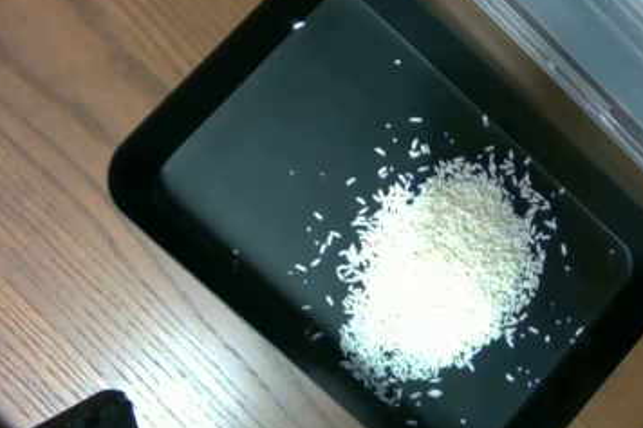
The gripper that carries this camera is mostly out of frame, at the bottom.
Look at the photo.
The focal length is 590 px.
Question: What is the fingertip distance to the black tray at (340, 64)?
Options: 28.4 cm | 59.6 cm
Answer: 28.4 cm

